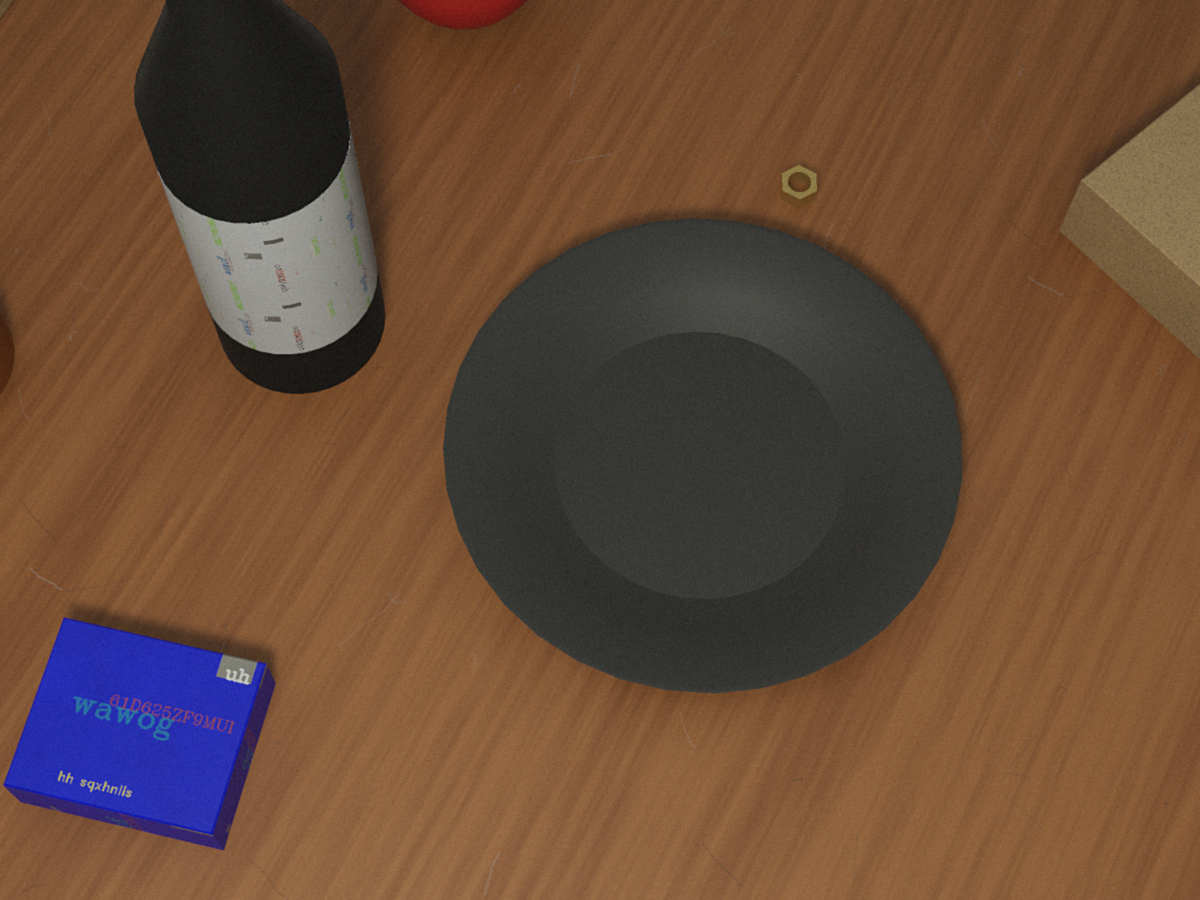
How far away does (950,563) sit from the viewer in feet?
2.844

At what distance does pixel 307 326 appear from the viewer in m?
0.842

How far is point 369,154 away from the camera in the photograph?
3.111 ft

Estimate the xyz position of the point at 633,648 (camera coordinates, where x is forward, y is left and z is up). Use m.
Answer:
(0.832, -0.014, -0.082)

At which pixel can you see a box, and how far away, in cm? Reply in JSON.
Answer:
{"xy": [141, 733], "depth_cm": 80.4}

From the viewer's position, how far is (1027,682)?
33.28 inches

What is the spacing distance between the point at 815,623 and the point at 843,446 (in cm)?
8.8

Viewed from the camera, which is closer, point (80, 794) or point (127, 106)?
point (80, 794)

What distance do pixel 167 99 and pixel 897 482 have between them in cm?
35.1

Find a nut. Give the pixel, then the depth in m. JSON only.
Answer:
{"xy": [798, 177], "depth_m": 0.940}

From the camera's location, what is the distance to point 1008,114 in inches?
37.78

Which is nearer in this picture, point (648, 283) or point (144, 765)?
point (144, 765)

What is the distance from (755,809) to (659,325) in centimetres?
22.3

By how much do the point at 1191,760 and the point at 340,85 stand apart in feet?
1.445

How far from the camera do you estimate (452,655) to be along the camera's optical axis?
849mm

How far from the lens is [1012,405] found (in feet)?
2.945

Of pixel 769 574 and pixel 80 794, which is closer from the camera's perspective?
pixel 80 794

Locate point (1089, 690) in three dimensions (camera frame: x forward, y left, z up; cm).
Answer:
(84.4, -20.6, -10.1)

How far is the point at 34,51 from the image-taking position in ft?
3.184
